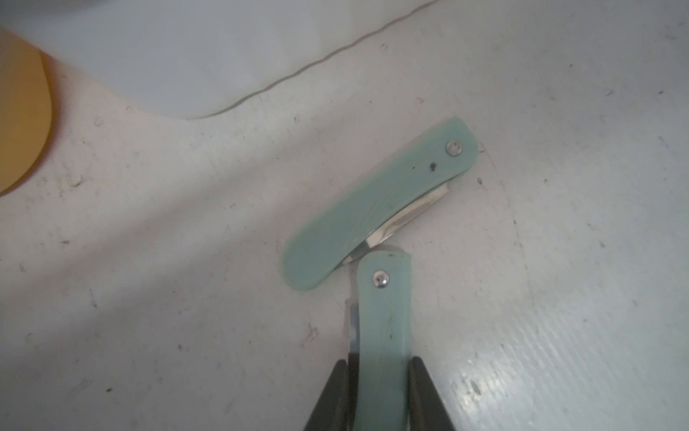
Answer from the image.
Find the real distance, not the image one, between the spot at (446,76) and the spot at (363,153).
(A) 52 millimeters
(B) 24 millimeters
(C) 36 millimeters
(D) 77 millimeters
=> (A) 52 millimeters
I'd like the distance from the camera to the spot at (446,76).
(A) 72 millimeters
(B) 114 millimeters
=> (B) 114 millimeters
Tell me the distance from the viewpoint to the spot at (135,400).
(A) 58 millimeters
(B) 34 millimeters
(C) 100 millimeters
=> (C) 100 millimeters
